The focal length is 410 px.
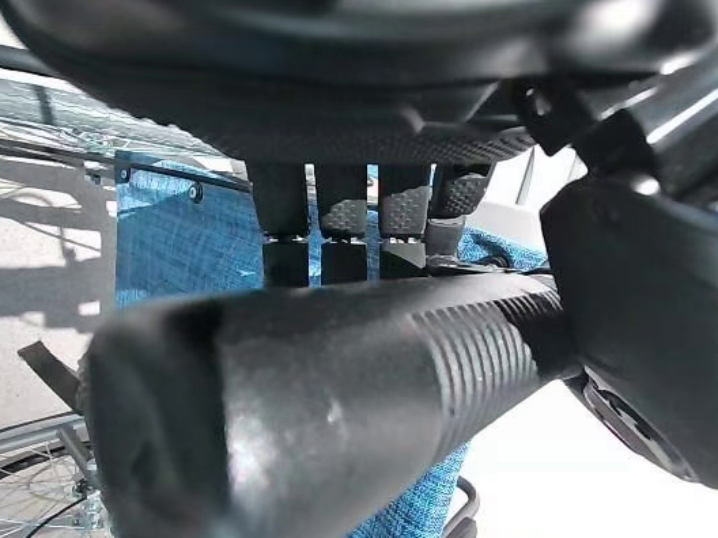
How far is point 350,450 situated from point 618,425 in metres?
0.071

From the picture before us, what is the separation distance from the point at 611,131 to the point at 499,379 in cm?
4.3

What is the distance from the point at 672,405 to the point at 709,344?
15mm

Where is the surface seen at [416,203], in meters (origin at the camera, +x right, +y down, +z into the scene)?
(0.017, -0.019, 0.121)

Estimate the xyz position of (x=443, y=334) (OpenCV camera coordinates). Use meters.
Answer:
(0.014, 0.011, 0.066)

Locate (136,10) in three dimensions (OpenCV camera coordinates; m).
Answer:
(-0.023, -0.027, 0.047)

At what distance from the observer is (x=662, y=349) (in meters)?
0.066

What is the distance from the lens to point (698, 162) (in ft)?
0.196

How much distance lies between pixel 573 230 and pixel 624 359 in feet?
0.087

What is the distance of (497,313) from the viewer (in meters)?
0.074

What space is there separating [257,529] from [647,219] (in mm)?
68

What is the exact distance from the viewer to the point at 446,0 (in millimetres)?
46

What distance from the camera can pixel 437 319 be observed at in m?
0.067

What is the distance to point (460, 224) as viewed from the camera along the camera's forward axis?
0.133m

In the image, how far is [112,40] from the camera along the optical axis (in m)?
0.050

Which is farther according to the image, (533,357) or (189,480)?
(533,357)

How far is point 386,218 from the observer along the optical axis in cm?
12.6

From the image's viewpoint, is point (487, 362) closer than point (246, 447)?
No

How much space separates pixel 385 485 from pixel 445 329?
0.084 feet

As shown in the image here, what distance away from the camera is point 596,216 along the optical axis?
0.069 metres

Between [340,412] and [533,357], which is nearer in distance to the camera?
[340,412]
